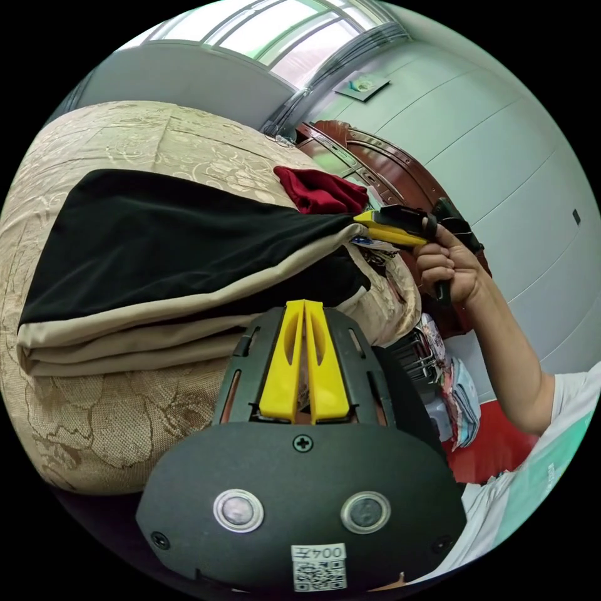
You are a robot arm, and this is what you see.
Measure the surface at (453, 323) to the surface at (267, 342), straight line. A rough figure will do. Approximately 1.35 m.
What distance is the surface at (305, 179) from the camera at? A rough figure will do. Approximately 0.60 m.
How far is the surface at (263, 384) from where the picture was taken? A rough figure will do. Approximately 0.07 m.
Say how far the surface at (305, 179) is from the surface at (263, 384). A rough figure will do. Approximately 0.75 m.
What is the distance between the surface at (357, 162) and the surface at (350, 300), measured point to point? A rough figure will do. Approximately 1.40 m.
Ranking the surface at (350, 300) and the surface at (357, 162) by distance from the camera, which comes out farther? The surface at (357, 162).
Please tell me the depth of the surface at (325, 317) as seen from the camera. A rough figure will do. Approximately 0.11 m.
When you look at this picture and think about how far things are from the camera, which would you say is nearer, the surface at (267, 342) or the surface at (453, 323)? The surface at (267, 342).
